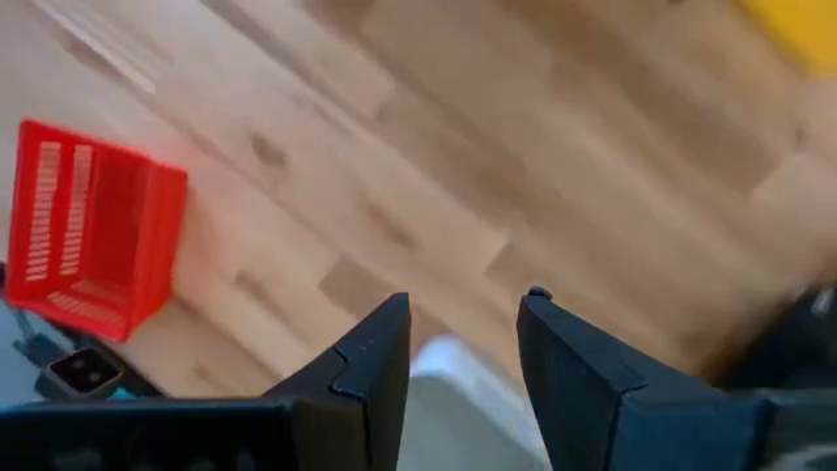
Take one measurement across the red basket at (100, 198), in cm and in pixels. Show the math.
True size ~ 15.2 cm
Edge pixels: (75, 327), (106, 143)
Size in pixels = sqrt((106 - 75)**2 + (327 - 143)**2) = 187 px
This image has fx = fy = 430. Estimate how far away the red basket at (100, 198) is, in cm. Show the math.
Depth = focal length * true size / size in pixels = 430 * 15.2 / 187 = 35.0 cm
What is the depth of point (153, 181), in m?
0.325
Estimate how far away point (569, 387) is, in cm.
7.6
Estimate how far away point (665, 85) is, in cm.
30.0
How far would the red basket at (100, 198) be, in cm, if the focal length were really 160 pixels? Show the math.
Depth = focal length * true size / size in pixels = 160 * 15.2 / 187 = 13.0 cm
